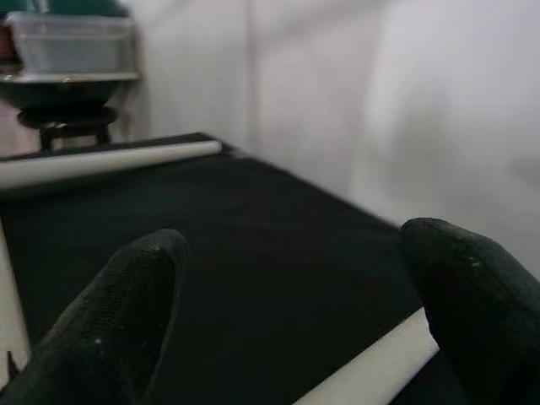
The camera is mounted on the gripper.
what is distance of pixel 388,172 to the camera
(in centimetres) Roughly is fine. 50 cm
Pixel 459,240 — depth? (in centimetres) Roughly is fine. 8 cm
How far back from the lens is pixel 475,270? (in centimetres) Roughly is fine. 7 cm
